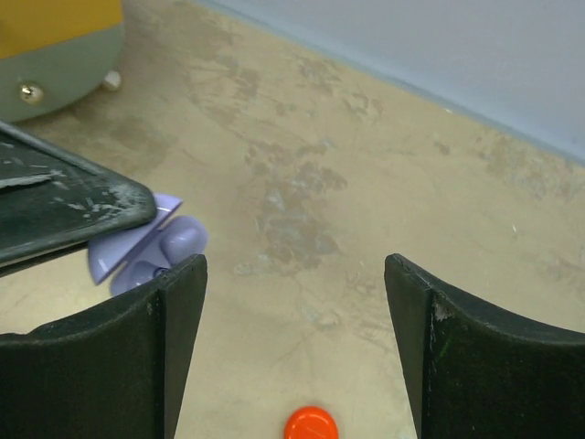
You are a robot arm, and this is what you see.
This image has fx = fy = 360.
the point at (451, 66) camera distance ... 48 centimetres
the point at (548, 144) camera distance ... 51 centimetres
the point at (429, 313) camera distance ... 10 centimetres
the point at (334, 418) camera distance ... 33 centimetres
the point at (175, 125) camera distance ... 43 centimetres
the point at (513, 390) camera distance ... 6 centimetres
